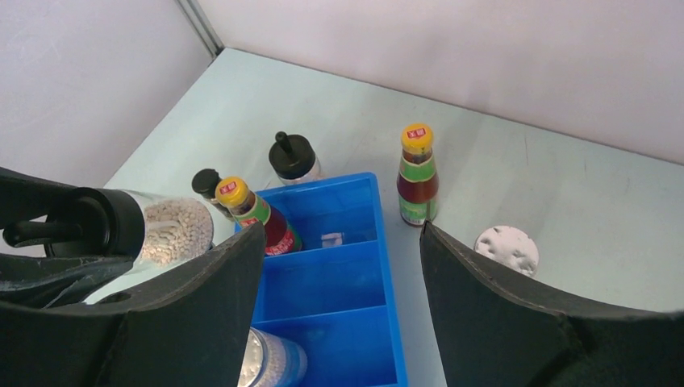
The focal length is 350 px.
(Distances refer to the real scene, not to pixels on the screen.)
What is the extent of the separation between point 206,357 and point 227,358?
0.019 m

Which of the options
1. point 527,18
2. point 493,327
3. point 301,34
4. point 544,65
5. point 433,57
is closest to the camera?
point 493,327

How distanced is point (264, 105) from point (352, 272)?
392 mm

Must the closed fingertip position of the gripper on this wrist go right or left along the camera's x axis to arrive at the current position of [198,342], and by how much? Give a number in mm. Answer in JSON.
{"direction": "left", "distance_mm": 32}

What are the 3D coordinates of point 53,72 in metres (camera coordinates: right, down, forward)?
(-0.499, -0.206, 0.589)

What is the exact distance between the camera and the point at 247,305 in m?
0.122

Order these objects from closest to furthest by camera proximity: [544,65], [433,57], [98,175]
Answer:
[544,65], [433,57], [98,175]

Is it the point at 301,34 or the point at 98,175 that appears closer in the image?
the point at 301,34

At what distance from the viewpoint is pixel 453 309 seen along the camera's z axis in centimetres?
10.6

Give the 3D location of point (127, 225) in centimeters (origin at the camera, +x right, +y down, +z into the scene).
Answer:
(-14.5, 2.1, 23.1)

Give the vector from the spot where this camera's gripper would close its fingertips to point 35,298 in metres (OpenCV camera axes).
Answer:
(-0.160, 0.038, 0.030)

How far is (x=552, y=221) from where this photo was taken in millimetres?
477

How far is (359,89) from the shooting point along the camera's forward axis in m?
0.663

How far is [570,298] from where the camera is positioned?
7.6 cm

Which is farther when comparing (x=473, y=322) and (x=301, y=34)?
(x=301, y=34)

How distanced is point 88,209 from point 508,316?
0.256 m

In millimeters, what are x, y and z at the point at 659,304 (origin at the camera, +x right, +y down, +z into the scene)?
(372, 131, 407)

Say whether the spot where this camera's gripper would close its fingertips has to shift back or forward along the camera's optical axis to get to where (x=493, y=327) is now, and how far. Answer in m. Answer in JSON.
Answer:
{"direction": "back", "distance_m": 0.071}

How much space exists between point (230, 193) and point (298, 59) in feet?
1.511

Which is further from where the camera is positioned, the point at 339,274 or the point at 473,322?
the point at 339,274

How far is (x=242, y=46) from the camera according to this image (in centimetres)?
79.4

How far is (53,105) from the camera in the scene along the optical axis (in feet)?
1.987

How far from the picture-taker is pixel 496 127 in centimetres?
56.5

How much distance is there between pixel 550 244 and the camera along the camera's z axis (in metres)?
0.463

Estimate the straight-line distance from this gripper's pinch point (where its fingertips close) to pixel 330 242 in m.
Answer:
0.375

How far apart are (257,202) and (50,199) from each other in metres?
0.189

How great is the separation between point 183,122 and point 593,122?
2.393 feet
